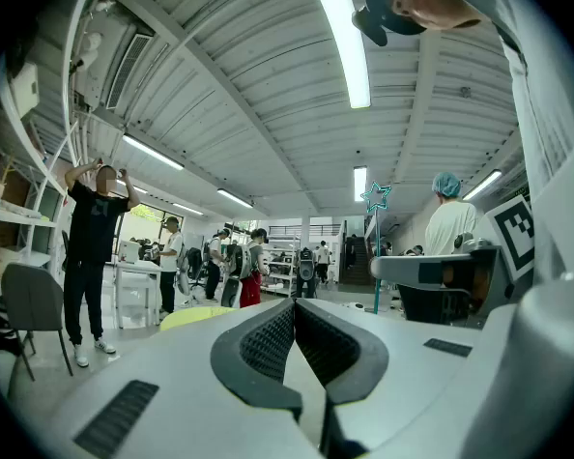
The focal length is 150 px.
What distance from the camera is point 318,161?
8.417 ft

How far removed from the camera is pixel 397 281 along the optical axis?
121mm

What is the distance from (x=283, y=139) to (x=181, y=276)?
2.744 m

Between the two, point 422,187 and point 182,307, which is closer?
point 182,307

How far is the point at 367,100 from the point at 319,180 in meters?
2.198

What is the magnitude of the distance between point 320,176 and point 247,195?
2326 millimetres

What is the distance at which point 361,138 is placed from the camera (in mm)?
1843

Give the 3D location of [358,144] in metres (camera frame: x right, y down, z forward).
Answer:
(1.131, -1.354, 1.970)

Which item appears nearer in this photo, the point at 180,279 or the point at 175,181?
the point at 180,279

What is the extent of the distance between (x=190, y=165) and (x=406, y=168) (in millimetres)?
4191

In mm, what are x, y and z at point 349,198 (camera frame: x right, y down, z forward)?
(1754, -876, 3865)

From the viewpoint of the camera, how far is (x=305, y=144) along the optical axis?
2158mm

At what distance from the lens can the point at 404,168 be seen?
1.984 meters

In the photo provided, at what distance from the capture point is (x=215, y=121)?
1.735 m

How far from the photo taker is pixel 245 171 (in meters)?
3.064

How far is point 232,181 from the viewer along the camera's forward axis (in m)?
3.504

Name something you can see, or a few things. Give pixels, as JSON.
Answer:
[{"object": "teal star", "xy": [375, 197]}]

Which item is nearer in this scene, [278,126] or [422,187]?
[278,126]
